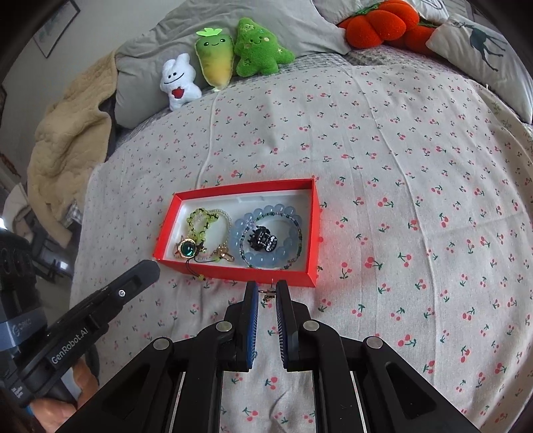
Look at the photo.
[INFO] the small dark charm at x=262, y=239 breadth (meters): 0.025
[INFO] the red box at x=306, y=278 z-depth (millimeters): 167
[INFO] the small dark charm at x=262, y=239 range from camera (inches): 7.5
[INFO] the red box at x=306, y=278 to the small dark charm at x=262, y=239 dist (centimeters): 5.4
